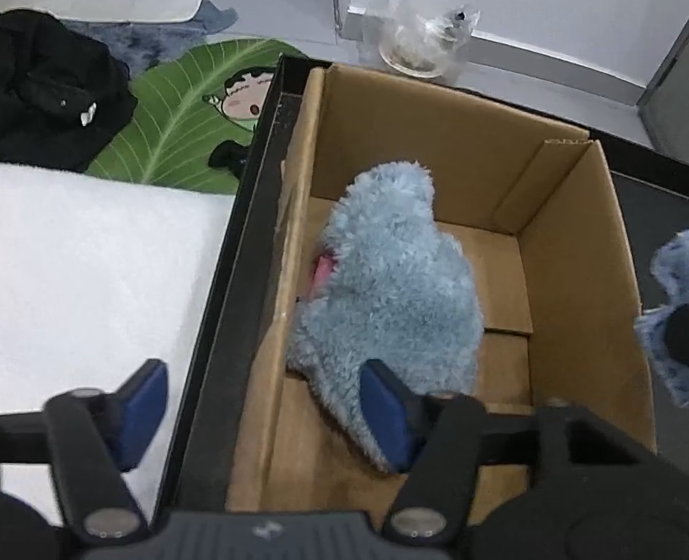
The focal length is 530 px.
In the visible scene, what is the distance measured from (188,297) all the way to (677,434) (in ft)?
1.035

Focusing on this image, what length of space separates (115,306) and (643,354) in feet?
0.812

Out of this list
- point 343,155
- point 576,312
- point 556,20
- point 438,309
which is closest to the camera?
point 438,309

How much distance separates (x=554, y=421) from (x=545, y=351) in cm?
18.3

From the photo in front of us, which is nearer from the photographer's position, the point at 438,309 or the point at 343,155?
the point at 438,309

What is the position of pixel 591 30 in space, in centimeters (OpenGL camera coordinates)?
(65.1, 60.6, -110.9)

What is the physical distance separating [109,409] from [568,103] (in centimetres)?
138.3

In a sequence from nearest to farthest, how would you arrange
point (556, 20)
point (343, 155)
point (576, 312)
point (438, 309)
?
point (438, 309) → point (576, 312) → point (343, 155) → point (556, 20)

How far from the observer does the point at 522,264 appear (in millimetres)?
302

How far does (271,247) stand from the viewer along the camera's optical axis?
0.267 m

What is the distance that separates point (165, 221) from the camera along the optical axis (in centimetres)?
28.0

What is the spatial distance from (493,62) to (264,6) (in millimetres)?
587

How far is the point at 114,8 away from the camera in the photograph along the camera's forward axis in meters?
1.032

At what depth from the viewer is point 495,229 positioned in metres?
0.309

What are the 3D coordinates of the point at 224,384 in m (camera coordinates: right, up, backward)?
(-0.054, -0.048, -0.231)

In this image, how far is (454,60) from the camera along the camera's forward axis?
1.026 meters

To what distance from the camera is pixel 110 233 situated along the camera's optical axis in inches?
10.55

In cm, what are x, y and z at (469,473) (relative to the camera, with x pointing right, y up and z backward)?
(2.1, -3.1, -7.7)

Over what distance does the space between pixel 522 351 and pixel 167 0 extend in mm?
1193

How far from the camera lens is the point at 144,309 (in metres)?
0.252

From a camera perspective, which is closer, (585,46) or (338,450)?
(338,450)

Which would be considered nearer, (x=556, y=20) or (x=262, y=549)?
(x=262, y=549)

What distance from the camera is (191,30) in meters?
1.038
